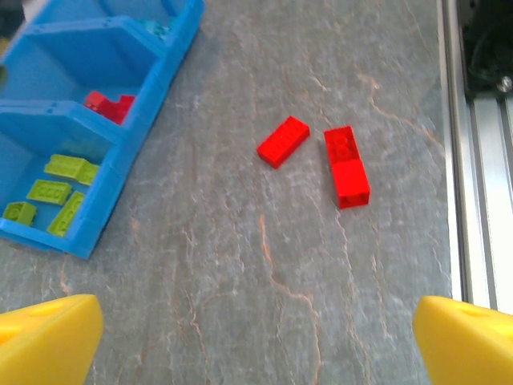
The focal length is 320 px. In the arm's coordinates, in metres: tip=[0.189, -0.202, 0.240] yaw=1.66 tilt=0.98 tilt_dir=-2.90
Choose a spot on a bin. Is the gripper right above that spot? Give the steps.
Bin: at (144, 121)
Where the gripper would land: (315, 351)
Gap right in the image ≈ -0.203 m
Gap up in the image ≈ 0.288 m
Image right, in the arm's axes = (cos(yaw), sin(yaw)) = (cos(1.66), sin(1.66)) = (-0.089, 0.996)
Image up, in the arm's axes = (-sin(yaw), cos(yaw)) = (-0.996, -0.089)
Move = gap right × image right + gap up × image up = -0.203 × (-0.089, 0.996) + 0.288 × (-0.996, -0.089) = (-0.269, -0.228) m
Target = tip + move = (0.189, -0.202) + (-0.269, -0.228) = (-0.080, -0.430) m
Distance to move = √((-0.269)² + (-0.228)²) = 0.353 m
Lined up (within 0.02 m)? 0.353 ≥ 0.02, so no
